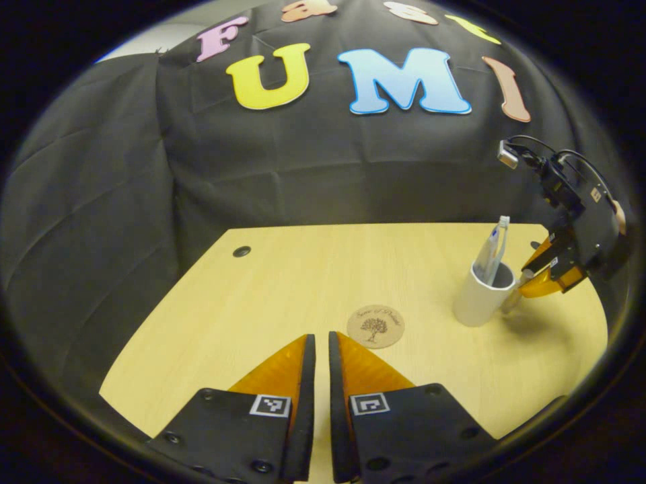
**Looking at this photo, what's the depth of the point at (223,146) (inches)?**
27 inches

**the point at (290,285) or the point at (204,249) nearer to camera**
the point at (290,285)

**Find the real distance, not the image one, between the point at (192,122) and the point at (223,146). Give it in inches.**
9 inches

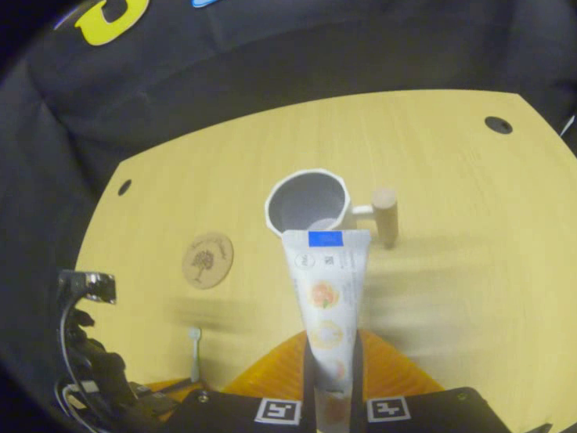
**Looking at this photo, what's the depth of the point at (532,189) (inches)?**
9 inches

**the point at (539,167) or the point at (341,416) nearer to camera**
the point at (341,416)

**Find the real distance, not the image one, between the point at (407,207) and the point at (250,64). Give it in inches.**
18 inches

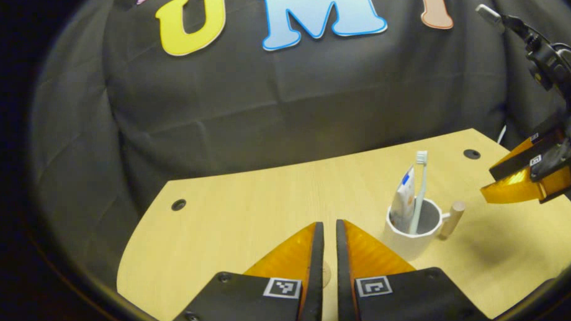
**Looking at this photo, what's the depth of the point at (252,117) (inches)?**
25 inches

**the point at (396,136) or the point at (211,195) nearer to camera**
the point at (211,195)

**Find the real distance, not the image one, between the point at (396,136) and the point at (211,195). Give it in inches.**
26 inches

